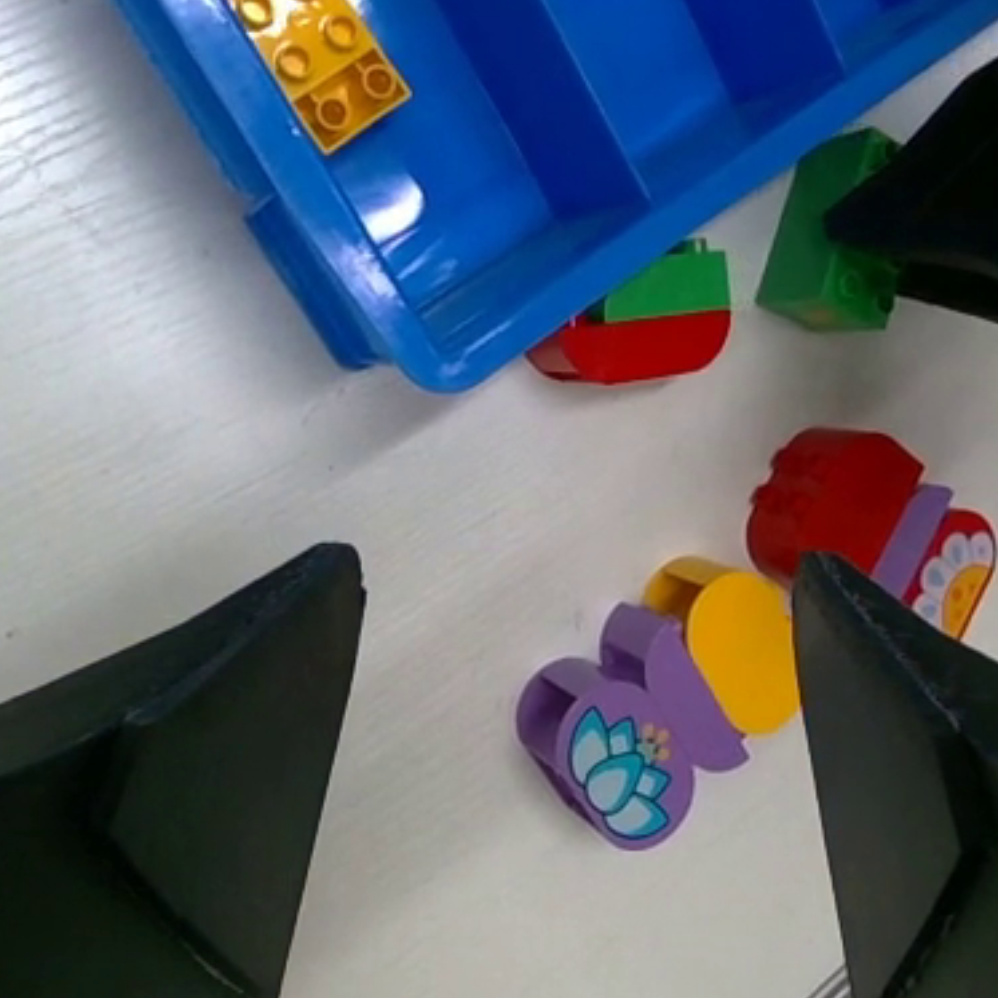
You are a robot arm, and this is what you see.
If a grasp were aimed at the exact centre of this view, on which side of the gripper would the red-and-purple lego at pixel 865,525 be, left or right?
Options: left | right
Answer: right
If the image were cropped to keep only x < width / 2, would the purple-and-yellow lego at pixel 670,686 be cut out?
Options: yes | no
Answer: yes
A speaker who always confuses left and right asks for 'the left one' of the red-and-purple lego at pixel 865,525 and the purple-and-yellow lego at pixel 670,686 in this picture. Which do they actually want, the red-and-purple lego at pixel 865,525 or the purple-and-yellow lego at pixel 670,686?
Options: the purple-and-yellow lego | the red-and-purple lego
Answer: the red-and-purple lego
